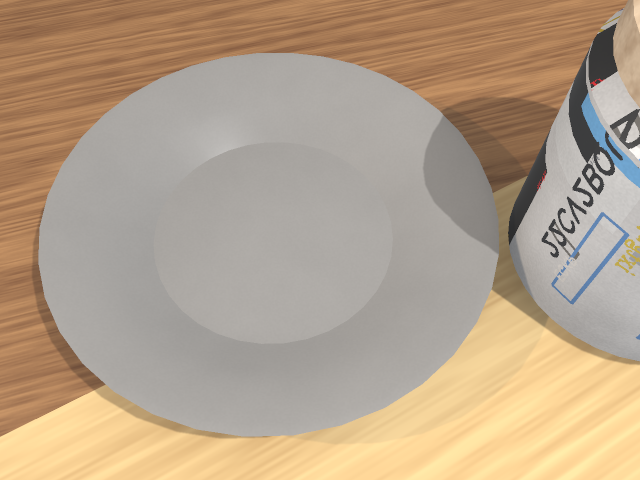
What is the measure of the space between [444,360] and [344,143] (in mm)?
96

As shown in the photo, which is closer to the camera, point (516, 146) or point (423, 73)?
point (516, 146)

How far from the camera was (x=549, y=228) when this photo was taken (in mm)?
180

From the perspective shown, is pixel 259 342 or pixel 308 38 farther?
pixel 308 38

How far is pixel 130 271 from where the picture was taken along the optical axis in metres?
0.201

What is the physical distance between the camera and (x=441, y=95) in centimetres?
25.8

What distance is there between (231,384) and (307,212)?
7.0 centimetres

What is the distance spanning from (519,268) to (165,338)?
11.6 centimetres

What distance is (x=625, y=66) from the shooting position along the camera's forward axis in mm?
140

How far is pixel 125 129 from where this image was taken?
22.3cm

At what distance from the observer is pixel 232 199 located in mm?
223

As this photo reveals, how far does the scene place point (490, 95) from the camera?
25.9cm

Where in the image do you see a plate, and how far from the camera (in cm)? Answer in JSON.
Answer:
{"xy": [268, 244], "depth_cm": 21.3}

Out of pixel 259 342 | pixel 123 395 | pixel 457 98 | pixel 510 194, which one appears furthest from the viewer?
pixel 457 98

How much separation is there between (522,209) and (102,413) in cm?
14.5

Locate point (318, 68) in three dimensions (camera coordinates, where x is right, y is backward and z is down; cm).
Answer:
(-0.1, -23.9, -6.6)

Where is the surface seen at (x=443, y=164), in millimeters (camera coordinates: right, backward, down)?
(44, -218, -27)

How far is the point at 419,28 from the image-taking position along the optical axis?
0.920 feet
